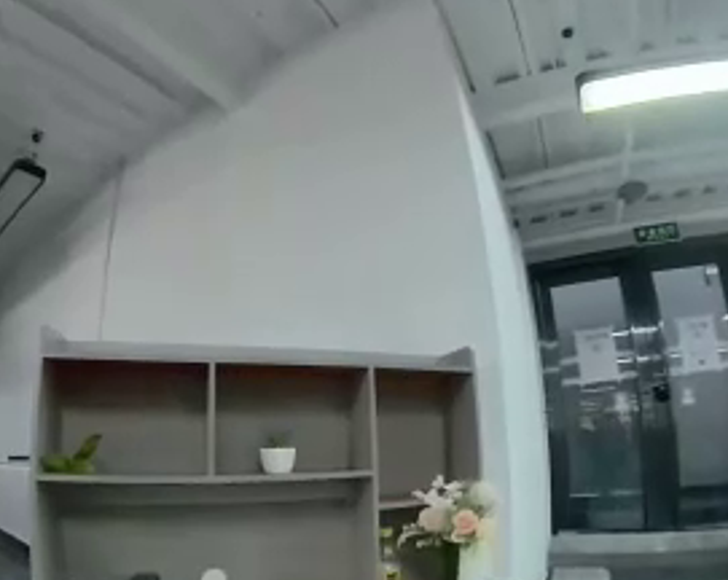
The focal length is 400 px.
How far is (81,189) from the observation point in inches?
101.18

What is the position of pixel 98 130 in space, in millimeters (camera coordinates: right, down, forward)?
(-1546, -1039, 2156)

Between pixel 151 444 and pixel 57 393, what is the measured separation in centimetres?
21.4

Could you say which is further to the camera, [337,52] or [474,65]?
[474,65]

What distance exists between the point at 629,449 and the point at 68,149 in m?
4.644

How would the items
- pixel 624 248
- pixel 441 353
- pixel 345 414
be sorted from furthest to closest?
pixel 624 248 > pixel 441 353 > pixel 345 414

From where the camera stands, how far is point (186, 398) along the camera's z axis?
76.5 cm

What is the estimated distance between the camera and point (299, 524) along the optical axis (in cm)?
74.5

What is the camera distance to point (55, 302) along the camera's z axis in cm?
241.7

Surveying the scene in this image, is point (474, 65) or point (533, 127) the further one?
point (533, 127)

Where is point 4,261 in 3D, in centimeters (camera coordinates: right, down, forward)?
(-339.2, -45.9, 308.9)

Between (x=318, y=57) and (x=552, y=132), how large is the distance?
1.464 meters

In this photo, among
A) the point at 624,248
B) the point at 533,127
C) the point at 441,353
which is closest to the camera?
the point at 441,353

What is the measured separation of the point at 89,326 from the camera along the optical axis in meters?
2.052

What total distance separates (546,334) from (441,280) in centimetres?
282.9

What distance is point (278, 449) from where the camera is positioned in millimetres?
700

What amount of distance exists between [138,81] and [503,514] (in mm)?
2493

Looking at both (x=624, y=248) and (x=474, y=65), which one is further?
(x=624, y=248)

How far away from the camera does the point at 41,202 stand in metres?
2.572

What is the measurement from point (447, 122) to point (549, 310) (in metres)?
2.777

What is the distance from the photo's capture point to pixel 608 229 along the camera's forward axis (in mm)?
3126

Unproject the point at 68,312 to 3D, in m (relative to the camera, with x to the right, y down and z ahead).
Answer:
(-1.901, 0.065, 2.246)

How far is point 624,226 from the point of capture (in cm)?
301.5
